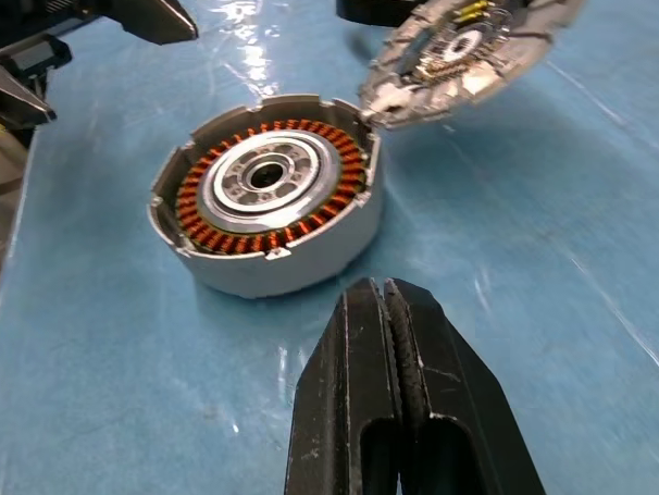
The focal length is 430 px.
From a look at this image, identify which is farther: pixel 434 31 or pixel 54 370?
pixel 434 31

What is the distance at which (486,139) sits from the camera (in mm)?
203

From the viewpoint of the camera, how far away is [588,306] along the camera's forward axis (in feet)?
0.47

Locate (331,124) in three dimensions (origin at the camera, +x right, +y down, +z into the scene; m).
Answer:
(0.001, -0.055, 0.193)

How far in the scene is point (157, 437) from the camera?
5.61 inches

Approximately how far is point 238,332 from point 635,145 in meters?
0.18

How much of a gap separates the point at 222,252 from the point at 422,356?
0.341ft

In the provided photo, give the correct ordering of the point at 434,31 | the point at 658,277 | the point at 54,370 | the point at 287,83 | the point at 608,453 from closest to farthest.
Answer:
the point at 608,453 → the point at 658,277 → the point at 54,370 → the point at 434,31 → the point at 287,83

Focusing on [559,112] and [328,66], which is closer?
[559,112]

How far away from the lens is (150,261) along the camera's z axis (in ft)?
0.64

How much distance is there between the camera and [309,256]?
0.15 meters

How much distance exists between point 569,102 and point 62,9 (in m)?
0.25

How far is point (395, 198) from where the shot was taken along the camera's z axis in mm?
189

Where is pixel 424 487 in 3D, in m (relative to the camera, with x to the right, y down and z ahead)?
(0.014, 0.036, 0.064)

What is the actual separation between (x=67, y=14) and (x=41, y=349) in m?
0.16

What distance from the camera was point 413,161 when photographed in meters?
0.20

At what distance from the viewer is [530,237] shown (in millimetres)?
163

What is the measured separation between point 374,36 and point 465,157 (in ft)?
0.44

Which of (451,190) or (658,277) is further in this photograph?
(451,190)

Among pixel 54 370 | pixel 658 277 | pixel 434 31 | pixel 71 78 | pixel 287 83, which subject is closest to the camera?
pixel 658 277

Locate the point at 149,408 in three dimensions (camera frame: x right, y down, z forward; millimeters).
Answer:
(-63, 57, 150)

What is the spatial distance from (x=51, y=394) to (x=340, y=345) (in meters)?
0.15

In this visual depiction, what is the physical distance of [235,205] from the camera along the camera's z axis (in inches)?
6.45
